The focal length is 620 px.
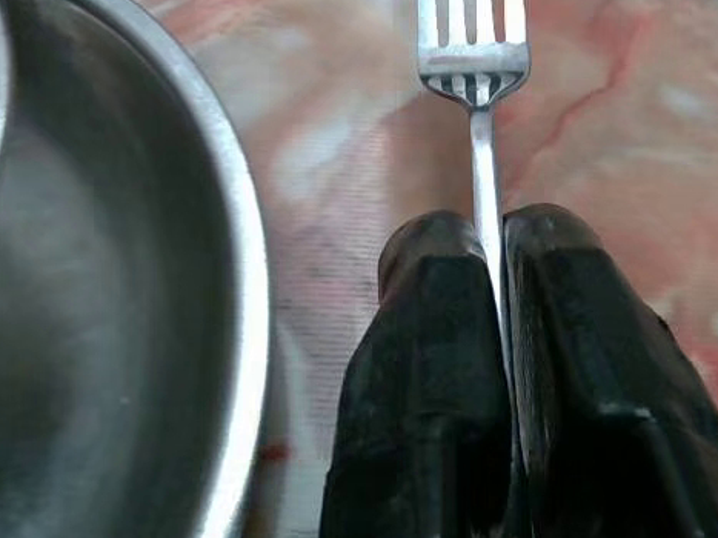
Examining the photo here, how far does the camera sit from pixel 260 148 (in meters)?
0.136

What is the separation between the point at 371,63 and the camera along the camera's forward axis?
0.503 ft

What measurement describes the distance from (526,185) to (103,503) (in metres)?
0.102

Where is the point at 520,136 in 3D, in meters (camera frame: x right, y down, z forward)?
(0.039, -0.032, 0.144)

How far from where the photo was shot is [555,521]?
67mm

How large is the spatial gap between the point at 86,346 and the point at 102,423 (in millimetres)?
15

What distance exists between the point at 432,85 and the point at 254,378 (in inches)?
3.16

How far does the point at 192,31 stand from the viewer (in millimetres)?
155

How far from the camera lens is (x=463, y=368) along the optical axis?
0.060 metres

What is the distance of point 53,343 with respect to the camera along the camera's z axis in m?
0.113

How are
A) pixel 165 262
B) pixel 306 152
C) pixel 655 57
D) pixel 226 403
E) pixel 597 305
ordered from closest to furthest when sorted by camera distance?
pixel 597 305
pixel 226 403
pixel 165 262
pixel 306 152
pixel 655 57

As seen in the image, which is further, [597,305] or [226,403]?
[226,403]

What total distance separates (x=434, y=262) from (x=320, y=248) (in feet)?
0.175

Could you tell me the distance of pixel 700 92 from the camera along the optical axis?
0.529 ft

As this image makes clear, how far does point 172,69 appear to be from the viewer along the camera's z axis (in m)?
0.118

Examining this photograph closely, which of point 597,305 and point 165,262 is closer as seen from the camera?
point 597,305

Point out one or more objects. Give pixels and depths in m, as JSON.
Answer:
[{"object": "metal fork", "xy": [474, 60], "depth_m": 0.136}, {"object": "plate", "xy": [137, 332], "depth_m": 0.112}]

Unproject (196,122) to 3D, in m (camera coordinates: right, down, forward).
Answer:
(-0.030, -0.027, 0.114)
